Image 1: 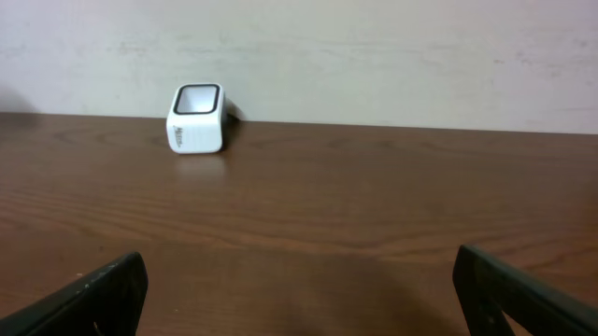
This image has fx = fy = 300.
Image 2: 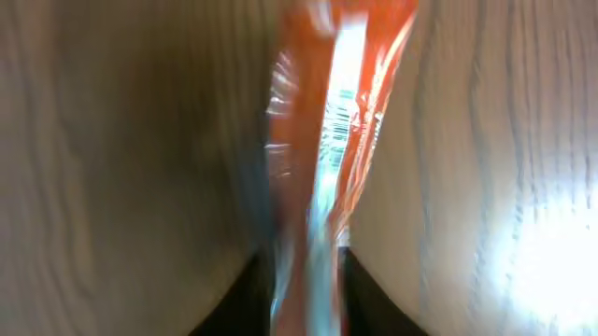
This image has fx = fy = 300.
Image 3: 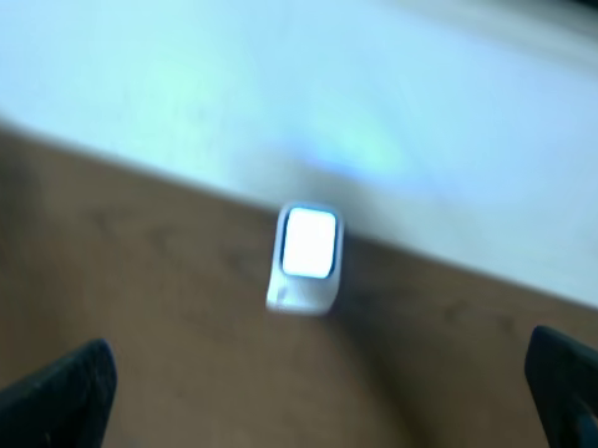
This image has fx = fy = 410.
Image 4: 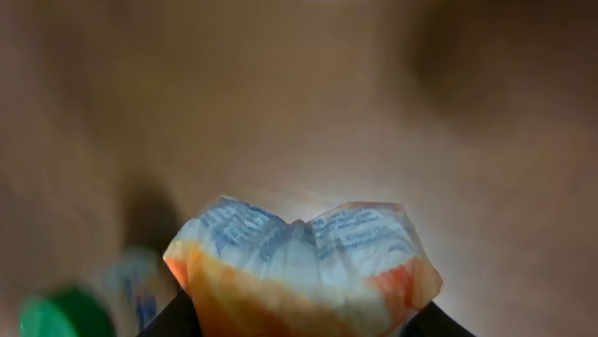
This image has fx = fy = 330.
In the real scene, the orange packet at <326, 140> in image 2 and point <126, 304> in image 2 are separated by 18.9 cm, point to point.
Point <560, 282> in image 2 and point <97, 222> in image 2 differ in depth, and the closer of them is point <560, 282> in image 2.
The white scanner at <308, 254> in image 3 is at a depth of 53.1 cm.
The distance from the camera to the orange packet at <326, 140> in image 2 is 16.2 cm.
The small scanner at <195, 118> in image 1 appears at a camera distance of 48.1 cm.
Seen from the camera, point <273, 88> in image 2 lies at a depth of 17.6 cm.
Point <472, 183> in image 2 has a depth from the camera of 15.3 cm.
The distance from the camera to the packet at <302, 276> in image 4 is 6.2 cm.
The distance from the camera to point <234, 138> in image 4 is 22.4 cm.
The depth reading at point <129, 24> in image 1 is 56.1 cm.
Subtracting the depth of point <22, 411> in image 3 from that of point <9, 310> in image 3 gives 43.0 cm.
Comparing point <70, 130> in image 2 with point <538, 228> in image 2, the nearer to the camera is point <538, 228> in image 2.
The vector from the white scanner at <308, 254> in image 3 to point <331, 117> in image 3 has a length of 17.7 cm.
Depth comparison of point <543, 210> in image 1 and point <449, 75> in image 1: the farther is point <449, 75> in image 1.
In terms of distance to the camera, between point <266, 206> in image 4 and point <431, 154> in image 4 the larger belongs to point <266, 206> in image 4.
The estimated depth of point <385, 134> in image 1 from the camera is 56.3 cm.
